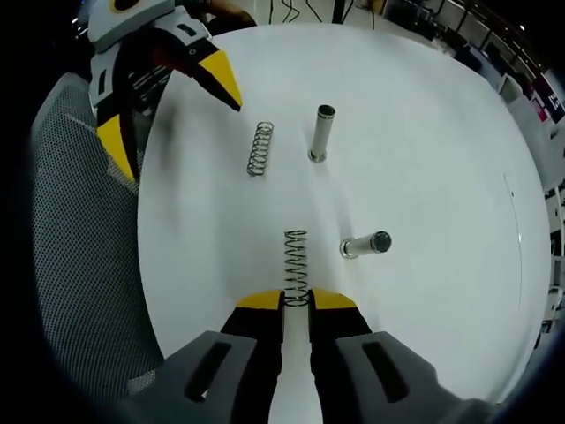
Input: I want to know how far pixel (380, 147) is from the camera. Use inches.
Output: Pixel (380, 147) lies at roughly 6.8 in from the camera.
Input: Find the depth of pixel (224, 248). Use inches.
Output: From where the picture was taken, pixel (224, 248) is about 5.8 in away.
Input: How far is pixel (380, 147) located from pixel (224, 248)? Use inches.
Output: Straight-line distance, pixel (380, 147) to pixel (224, 248): 7.1 in.
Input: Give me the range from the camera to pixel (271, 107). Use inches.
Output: From the viewpoint of this photo, pixel (271, 107) is 7.4 in away.
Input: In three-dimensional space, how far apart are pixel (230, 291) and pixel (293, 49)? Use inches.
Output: The 3D distance between pixel (230, 291) and pixel (293, 49) comes to 14.1 in.
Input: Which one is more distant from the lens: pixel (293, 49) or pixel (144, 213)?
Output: Of pixel (293, 49) and pixel (144, 213), the one with the larger depth is pixel (293, 49).
